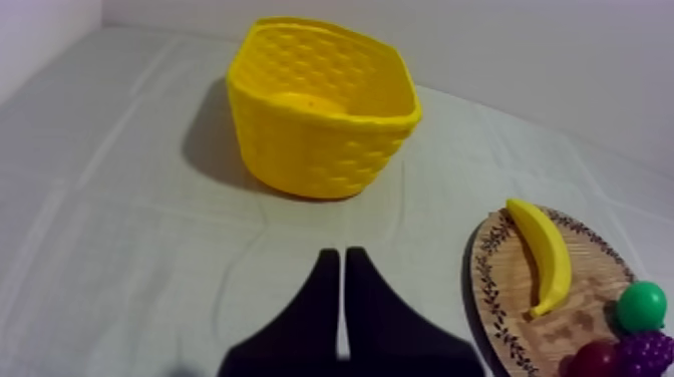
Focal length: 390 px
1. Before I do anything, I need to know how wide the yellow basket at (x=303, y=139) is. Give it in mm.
175 mm
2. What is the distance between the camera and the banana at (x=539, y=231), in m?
0.414 m
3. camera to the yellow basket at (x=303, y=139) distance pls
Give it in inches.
13.2 in
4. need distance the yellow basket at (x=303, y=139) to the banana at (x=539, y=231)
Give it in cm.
29.4 cm
